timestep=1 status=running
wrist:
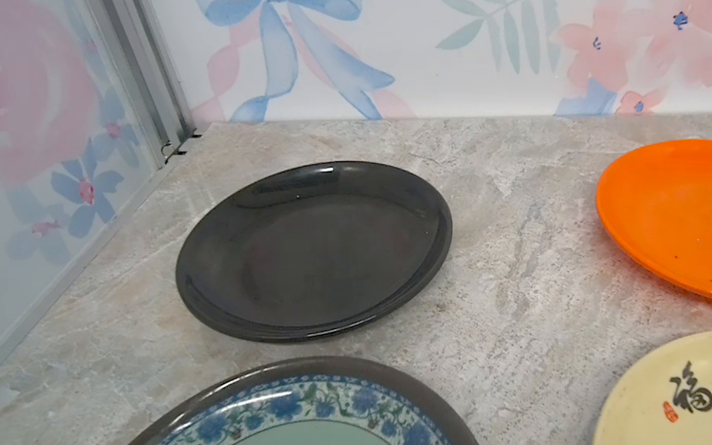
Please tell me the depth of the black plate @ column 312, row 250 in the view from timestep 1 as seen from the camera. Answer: 309 millimetres
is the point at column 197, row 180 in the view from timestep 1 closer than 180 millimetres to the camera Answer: no
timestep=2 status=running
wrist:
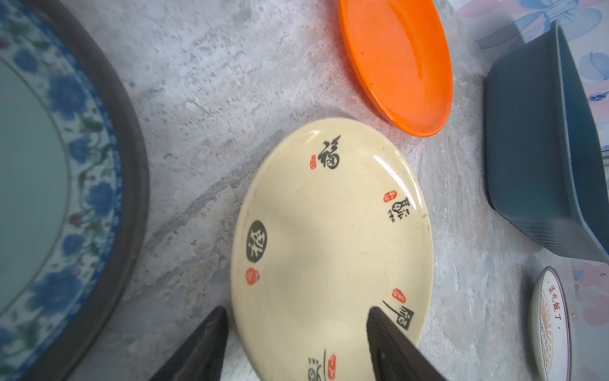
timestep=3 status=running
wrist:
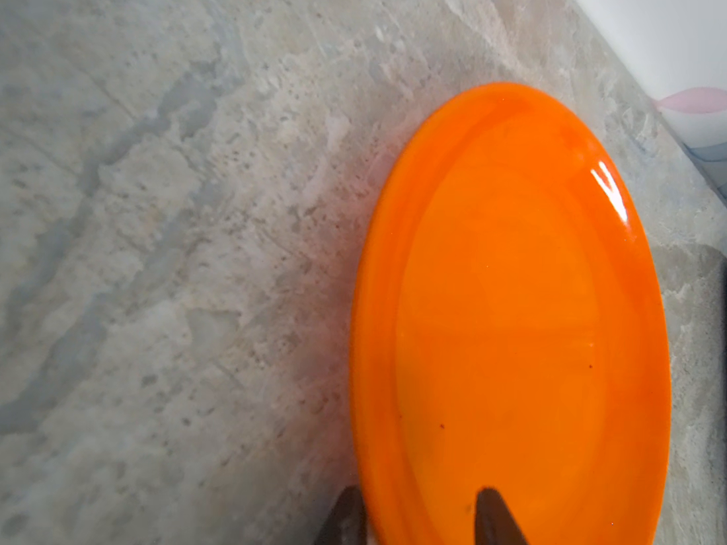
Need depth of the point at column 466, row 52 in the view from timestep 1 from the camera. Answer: 444 millimetres
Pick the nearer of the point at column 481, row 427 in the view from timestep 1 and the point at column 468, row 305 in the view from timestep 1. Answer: the point at column 481, row 427 in the view from timestep 1
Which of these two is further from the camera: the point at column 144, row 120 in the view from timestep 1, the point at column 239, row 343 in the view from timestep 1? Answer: the point at column 144, row 120 in the view from timestep 1
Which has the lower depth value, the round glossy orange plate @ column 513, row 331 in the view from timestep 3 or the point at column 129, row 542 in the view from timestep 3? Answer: the point at column 129, row 542 in the view from timestep 3
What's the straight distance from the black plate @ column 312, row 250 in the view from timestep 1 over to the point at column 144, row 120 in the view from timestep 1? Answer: 276 millimetres
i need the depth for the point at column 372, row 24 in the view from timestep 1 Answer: 453 millimetres
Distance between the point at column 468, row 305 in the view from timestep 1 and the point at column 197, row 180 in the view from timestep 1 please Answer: 233 millimetres
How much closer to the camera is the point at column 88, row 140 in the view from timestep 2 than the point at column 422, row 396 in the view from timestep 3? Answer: 38 millimetres
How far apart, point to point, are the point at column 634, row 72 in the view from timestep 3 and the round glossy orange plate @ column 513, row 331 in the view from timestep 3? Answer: 227 millimetres
